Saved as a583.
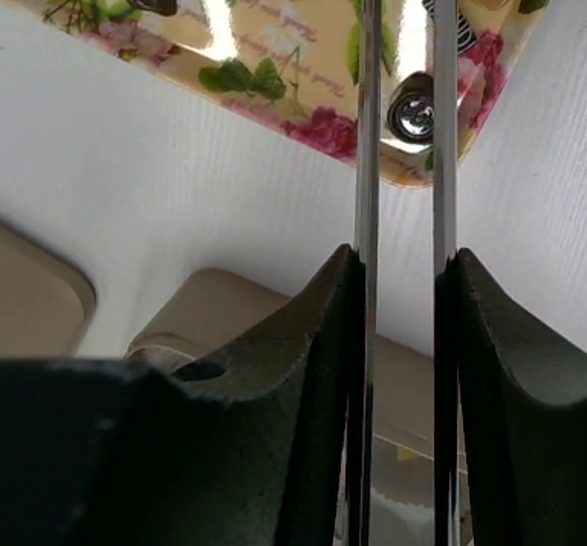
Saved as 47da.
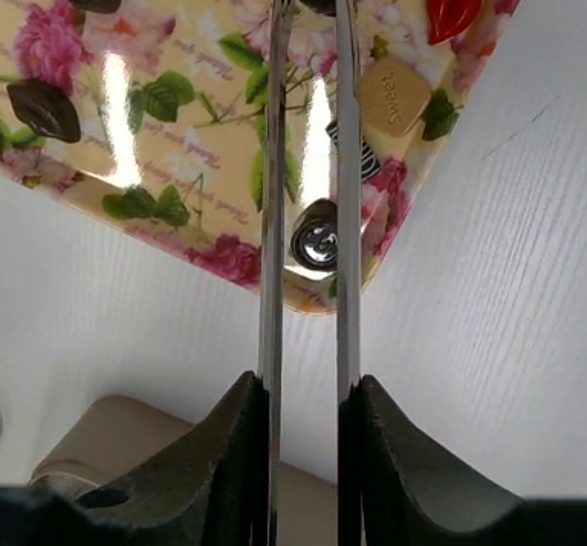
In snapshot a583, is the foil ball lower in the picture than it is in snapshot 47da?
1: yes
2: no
2
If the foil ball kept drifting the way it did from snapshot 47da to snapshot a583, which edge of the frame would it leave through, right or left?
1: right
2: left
1
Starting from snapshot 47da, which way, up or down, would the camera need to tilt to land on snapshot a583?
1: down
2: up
1
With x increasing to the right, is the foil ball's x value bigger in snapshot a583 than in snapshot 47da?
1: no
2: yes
2
